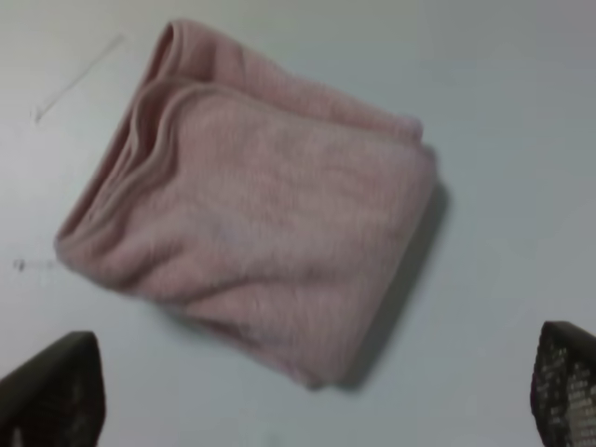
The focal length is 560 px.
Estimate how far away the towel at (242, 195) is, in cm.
33.7
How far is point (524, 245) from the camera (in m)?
0.396
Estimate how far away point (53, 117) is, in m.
0.399
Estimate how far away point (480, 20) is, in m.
0.432
